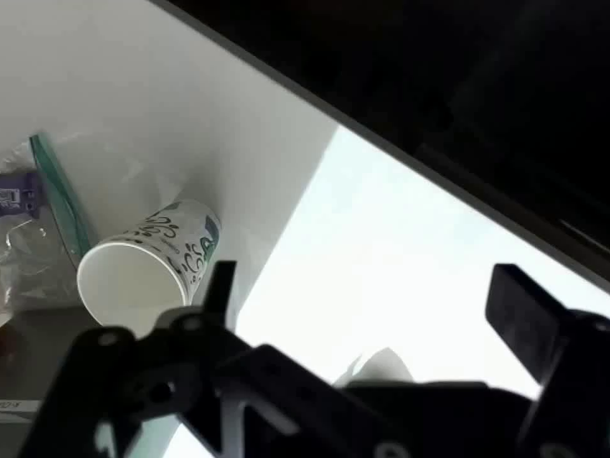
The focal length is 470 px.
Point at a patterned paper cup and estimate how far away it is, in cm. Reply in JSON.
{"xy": [142, 269], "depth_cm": 37.3}
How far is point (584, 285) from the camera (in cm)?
39.7
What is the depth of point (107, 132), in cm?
43.5
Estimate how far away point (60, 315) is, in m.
0.530
